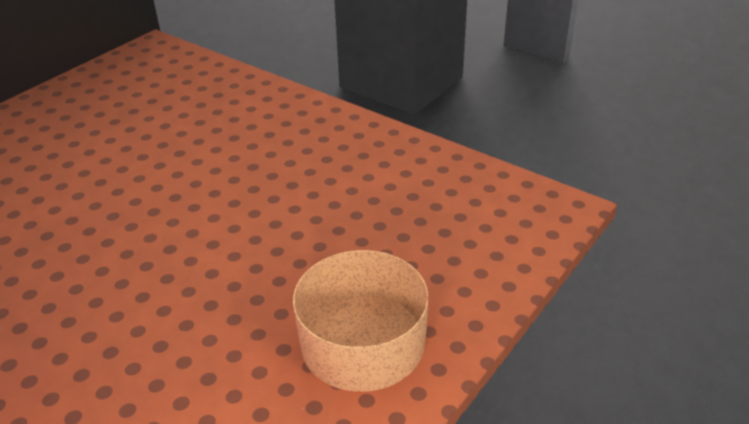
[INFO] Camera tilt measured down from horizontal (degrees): 39°
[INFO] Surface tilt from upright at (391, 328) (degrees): 90°
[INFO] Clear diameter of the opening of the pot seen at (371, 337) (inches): 6.4 in
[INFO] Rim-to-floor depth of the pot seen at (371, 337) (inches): 3.2 in
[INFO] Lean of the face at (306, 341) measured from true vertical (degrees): 2°
